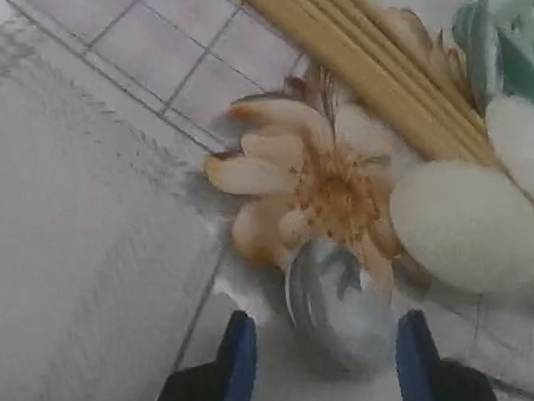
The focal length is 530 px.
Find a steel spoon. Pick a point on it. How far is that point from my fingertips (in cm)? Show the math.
Where the fingertips would meet: at (316, 341), depth ≈ 13.1 cm
Steel spoon: at (341, 313), depth ≈ 13.1 cm
Ahead = object depth − fingertip depth = 13.1 − 13.1 = 0.0 cm
Right of the fingertips ≈ 0.6 cm
Down from the fingertips ≈ -0.7 cm
Distance = √(ahead² + right² + down²) = √(0.0² + 0.6² + (-0.7)²) = 0.9 cm
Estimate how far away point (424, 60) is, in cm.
23.3
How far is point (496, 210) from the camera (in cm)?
18.1
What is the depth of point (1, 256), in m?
0.09
